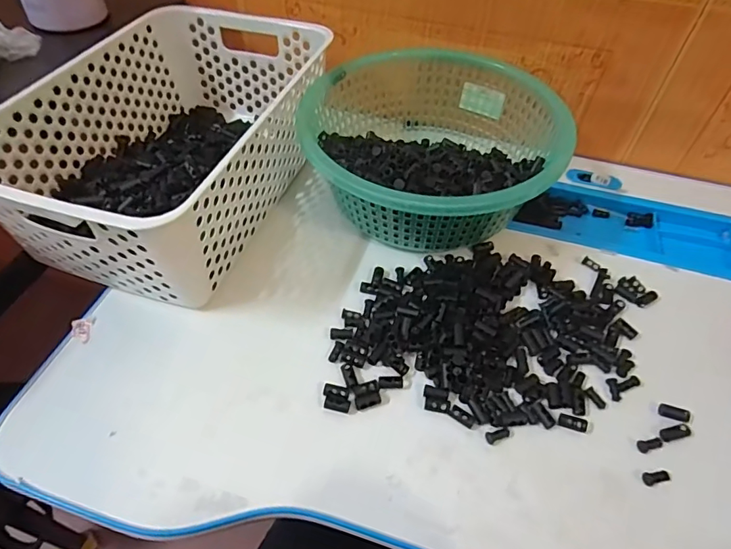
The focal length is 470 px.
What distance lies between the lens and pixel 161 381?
1.127 ft

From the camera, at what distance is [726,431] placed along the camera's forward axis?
32.6 centimetres

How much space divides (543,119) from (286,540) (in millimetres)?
438

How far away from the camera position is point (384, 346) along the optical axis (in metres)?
0.360

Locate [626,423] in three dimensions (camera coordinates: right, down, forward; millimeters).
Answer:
(183, 105, 332)

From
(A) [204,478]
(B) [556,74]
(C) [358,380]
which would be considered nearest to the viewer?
(A) [204,478]

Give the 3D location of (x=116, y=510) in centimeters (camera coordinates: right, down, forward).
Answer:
(-15.4, 14.5, 29.2)

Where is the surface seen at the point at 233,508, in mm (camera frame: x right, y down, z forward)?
(-81, 144, 291)

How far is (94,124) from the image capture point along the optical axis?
456mm

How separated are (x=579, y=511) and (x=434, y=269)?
0.206 m

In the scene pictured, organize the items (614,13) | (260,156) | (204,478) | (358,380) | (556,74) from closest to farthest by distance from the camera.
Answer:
(204,478)
(358,380)
(260,156)
(614,13)
(556,74)

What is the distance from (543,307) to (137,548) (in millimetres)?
829

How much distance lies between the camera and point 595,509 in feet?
0.975

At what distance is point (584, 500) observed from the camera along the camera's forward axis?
30.0cm

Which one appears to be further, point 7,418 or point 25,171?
point 25,171

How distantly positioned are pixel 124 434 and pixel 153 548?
66.1cm

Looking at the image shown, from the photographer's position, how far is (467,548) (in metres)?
0.281

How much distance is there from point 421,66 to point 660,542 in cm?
46.1

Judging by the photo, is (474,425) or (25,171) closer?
(474,425)

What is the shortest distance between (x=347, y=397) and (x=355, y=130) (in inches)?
11.77

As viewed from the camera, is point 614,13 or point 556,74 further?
point 556,74

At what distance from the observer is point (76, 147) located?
17.28 inches

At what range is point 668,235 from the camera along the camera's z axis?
0.474 metres
